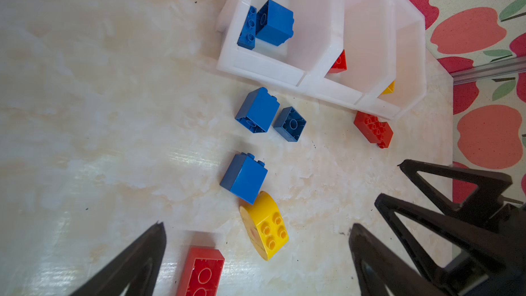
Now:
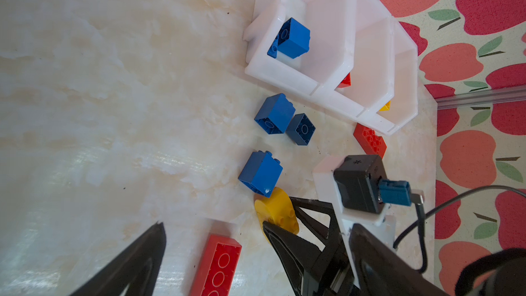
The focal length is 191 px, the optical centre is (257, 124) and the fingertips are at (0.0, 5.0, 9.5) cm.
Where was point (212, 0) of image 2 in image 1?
out of view
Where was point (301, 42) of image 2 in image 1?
[282, 27]
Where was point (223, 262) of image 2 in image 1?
[204, 277]
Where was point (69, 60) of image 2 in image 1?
[6, 76]
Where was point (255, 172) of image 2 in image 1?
[234, 178]
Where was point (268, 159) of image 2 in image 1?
[249, 163]
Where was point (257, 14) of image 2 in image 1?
[226, 0]
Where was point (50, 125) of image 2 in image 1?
out of view
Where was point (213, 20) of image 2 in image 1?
[178, 12]
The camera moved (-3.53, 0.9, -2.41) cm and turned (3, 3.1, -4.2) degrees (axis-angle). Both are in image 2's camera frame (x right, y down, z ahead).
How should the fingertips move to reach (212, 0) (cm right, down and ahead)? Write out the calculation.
Same point in image 1: out of view, so can't triangulate
Depth by eye ≈ 23.3 cm
Right of the camera ≈ -5.5 cm
Down from the camera ≈ -14.1 cm
Offset = (right, down, depth) - fingertips = (-5.5, -14.1, 23.3) - (0.0, 5.0, 9.5) = (-5.5, -19.1, 13.8) cm
Is that point where the fingertips would close? no
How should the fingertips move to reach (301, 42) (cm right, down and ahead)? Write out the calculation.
Same point in image 1: (282, 27)
Lens distortion: small
Corrected for the turn = (282, 27) rotated by (-3, -3.1, 4.2) degrees = (278, 41)
Shift in x = 278 - 301 = -23 px
Pixels from centre = 278 - 257 = 21 px
Depth = (focal length × move right - pixels from centre × move ahead) / shift = (191 × (-3.53) - 21 × (-2.41)) / (-23) = (-674.23 - (-50.61)) / (-23) = -623.62 / (-23) = 27.1 cm
Right of the camera ≈ 6.2 cm
Down from the camera ≈ -10.9 cm
Offset = (right, down, depth) - fingertips = (6.2, -10.9, 27.1) - (0.0, 5.0, 9.5) = (6.2, -15.9, 17.6) cm
Is that point where the fingertips would close? no
